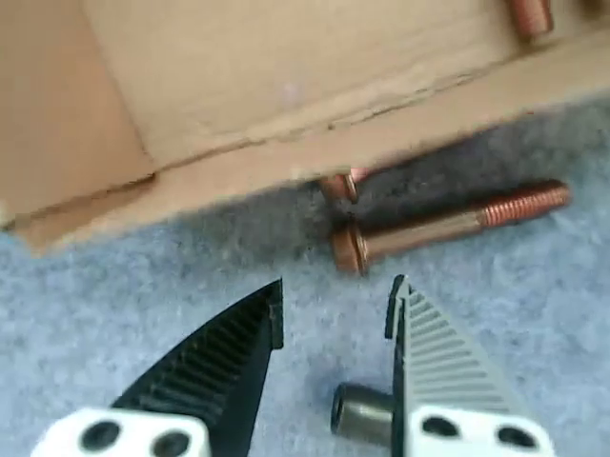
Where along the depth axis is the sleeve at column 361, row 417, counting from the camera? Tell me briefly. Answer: In camera coordinates, the sleeve at column 361, row 417 has a depth of 13.8 cm.
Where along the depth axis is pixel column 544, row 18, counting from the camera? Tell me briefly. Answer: In camera coordinates, pixel column 544, row 18 has a depth of 11.2 cm.
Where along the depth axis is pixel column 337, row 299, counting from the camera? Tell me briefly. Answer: In camera coordinates, pixel column 337, row 299 has a depth of 13.9 cm.
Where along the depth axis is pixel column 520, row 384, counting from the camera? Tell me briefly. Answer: In camera coordinates, pixel column 520, row 384 has a depth of 14.8 cm.
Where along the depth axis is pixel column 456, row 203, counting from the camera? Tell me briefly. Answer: In camera coordinates, pixel column 456, row 203 has a depth of 13.0 cm.
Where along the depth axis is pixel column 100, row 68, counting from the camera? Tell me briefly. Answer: In camera coordinates, pixel column 100, row 68 has a depth of 11.9 cm.
